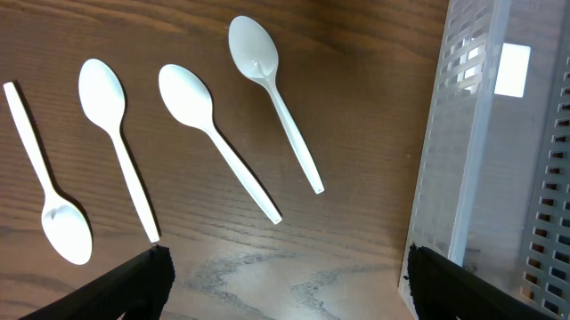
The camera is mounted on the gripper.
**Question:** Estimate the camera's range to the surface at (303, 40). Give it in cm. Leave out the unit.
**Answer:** 25.1

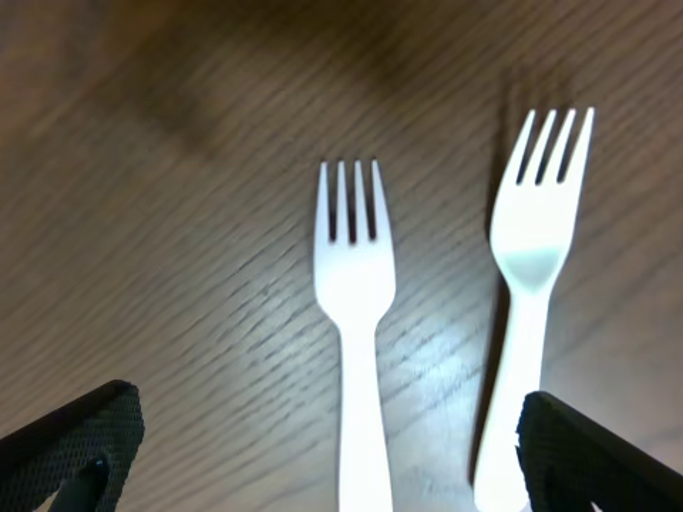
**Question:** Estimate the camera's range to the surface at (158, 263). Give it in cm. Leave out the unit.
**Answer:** 15.4

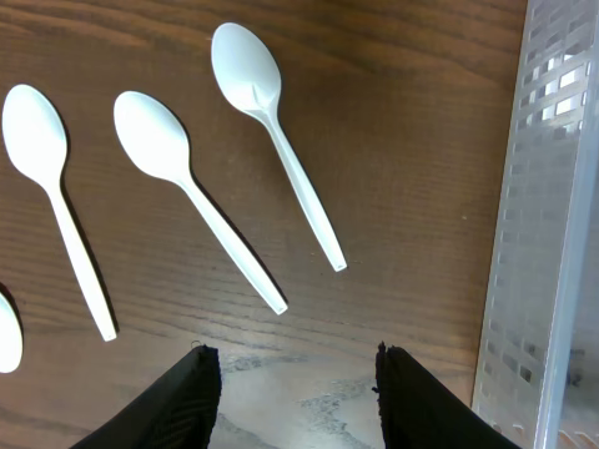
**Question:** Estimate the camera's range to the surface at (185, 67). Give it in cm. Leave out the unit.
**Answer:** 24.9

